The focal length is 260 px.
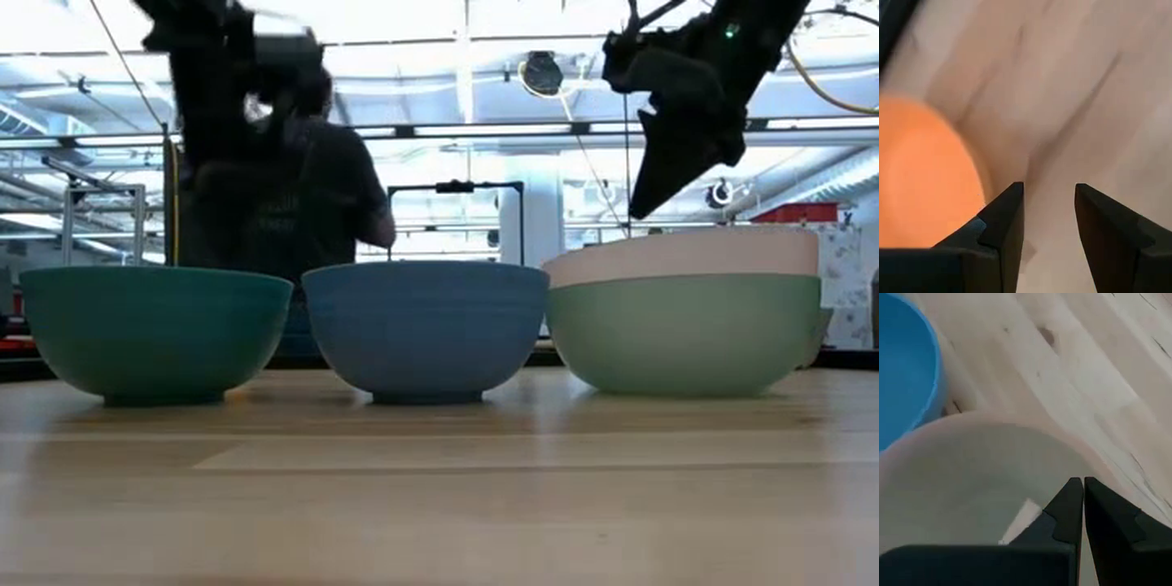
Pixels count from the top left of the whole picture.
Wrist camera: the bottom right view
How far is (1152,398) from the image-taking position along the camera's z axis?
0.257 metres

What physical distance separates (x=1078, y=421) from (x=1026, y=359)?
85 mm

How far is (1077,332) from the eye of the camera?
28.2cm

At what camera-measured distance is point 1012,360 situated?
0.903 feet

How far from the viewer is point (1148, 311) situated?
0.938 ft

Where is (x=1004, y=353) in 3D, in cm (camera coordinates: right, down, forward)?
(-2.1, -8.9, 27.8)

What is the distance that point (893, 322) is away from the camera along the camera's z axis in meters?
0.235

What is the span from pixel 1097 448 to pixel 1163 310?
7.27 inches

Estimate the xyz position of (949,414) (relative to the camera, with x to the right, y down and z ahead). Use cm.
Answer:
(-7.2, -2.4, 26.2)

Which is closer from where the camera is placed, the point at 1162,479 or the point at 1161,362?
the point at 1162,479

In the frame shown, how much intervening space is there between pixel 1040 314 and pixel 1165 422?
6.95 inches

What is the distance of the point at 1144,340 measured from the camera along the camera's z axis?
0.905 ft

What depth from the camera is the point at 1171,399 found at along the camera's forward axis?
0.256m

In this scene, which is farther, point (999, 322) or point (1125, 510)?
point (999, 322)

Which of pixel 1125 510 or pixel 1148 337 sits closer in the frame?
pixel 1125 510

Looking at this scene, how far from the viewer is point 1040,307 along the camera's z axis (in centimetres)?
29.2

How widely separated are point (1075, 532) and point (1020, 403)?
0.686 feet
